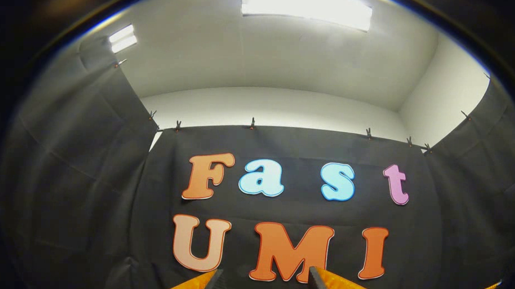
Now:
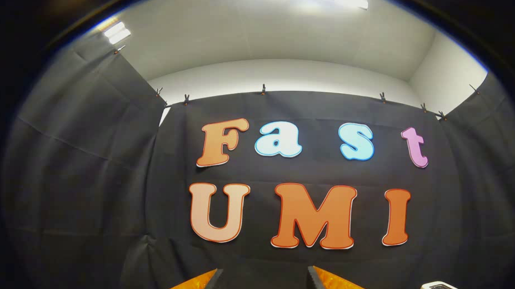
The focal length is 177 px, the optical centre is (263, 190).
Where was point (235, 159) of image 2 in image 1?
[219, 195]
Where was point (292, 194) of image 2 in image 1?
[271, 232]
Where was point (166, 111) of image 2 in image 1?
[158, 135]
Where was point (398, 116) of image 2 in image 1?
[382, 153]
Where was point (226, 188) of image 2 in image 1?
[209, 222]
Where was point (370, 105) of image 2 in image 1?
[354, 143]
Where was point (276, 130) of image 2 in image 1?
[261, 168]
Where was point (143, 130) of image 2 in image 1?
[133, 154]
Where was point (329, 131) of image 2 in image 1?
[311, 171]
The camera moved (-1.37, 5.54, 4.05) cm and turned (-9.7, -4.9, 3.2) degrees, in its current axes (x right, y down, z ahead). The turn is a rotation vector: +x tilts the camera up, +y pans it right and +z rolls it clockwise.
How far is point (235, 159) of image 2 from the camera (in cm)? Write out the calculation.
In image 1: (219, 195)
Lens distortion: small
With the camera's turn undone = (219, 195) rotated by (9.7, 4.9, -3.2) degrees = (234, 167)
Parallax in y = 167 - 159 = 8 px, too small to triangulate
Depth by eye ~ 85.1 cm
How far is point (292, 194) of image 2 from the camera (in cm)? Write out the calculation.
In image 1: (271, 232)
Lens distortion: too large to triangulate
Depth by eye ~ 74.4 cm
